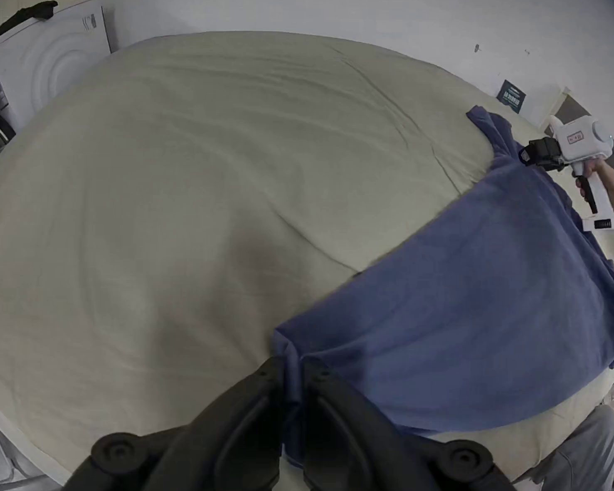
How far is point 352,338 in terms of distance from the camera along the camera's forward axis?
5.69 inches

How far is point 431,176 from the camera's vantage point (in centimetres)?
20.1

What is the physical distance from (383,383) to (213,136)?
0.784ft

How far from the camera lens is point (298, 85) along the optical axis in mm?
266

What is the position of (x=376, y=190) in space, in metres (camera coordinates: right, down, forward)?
(0.054, -0.043, 0.176)

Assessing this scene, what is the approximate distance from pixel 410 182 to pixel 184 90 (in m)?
0.29

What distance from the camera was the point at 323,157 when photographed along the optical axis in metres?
0.18

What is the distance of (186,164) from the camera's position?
0.534ft

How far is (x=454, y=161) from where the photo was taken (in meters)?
0.23

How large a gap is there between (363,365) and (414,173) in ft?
0.55

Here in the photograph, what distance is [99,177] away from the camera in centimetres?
14.8

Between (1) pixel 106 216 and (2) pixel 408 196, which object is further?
(2) pixel 408 196

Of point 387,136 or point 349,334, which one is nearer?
point 349,334

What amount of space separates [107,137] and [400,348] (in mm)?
346

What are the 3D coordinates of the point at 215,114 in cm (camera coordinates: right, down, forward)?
(-9.0, -13.3, 20.4)

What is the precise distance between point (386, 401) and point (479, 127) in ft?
1.52

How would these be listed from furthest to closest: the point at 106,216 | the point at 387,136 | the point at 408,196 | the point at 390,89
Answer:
the point at 390,89
the point at 387,136
the point at 408,196
the point at 106,216

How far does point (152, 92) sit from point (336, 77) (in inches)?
10.68

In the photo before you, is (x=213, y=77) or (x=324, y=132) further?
(x=213, y=77)

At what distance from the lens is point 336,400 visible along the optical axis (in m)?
0.07

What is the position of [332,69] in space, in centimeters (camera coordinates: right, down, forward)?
(4.6, -30.2, 33.2)

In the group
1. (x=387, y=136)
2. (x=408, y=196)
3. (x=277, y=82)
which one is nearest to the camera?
(x=408, y=196)

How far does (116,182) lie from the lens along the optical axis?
147 millimetres
